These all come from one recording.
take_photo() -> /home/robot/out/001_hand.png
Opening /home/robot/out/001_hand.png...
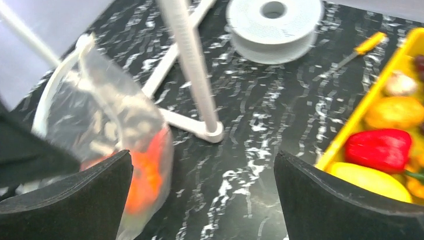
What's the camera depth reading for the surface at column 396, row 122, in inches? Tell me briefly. About 16.4 inches.
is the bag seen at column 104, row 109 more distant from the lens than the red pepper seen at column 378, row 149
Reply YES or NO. NO.
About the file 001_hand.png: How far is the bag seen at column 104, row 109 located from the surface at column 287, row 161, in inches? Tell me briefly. About 8.4 inches.
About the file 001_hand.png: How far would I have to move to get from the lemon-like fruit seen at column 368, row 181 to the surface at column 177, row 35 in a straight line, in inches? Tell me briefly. 13.7 inches
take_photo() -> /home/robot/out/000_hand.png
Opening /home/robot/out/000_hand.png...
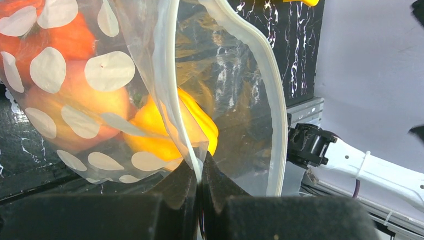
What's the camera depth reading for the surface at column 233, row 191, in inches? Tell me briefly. About 3.2 inches.
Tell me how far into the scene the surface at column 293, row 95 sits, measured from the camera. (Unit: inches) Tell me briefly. Roughly 25.2 inches from the viewpoint.
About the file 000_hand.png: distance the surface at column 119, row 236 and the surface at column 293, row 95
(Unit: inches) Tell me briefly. 25.9 inches or so.
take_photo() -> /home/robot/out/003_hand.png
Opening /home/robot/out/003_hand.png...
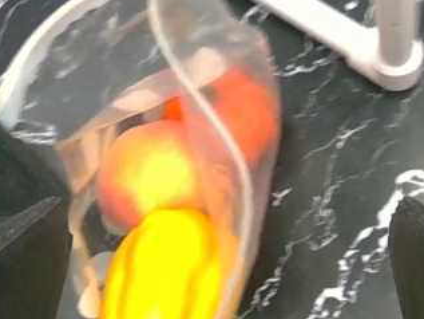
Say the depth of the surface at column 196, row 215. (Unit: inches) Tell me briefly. 12.7 inches.
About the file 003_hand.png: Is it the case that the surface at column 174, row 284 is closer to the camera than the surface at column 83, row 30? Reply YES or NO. NO.
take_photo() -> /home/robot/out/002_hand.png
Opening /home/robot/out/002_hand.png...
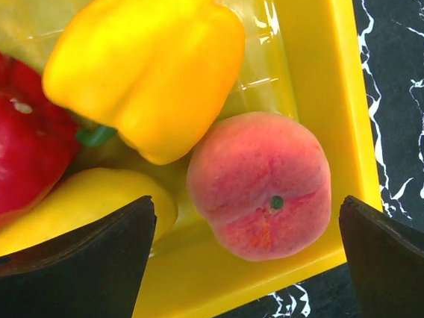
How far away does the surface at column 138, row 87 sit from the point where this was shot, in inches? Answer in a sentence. The depth is 5.0 inches.
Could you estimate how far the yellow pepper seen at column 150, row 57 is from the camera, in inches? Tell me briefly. About 5.0 inches from the camera.
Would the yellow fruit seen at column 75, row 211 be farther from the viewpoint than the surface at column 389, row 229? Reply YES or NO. YES.
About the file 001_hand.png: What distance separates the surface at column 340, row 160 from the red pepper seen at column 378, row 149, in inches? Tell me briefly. About 2.3 inches apart.
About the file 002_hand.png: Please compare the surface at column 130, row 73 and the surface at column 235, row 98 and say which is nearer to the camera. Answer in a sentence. The surface at column 130, row 73 is closer.
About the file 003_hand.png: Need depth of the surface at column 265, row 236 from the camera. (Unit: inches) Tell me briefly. Somewhere near 17.4 inches.
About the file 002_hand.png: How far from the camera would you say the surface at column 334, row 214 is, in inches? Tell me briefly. Roughly 7.2 inches from the viewpoint.
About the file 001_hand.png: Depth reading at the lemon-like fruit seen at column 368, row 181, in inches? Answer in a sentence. That's 15.0 inches.
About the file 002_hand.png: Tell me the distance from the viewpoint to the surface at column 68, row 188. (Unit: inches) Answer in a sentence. It's about 6.4 inches away.
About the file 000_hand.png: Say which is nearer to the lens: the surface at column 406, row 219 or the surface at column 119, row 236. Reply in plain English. The surface at column 119, row 236, by the look of it.
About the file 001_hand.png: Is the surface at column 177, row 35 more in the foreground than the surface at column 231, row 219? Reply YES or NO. YES.
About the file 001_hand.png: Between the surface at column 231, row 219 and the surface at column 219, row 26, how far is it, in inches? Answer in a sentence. That's roughly 18.1 inches.
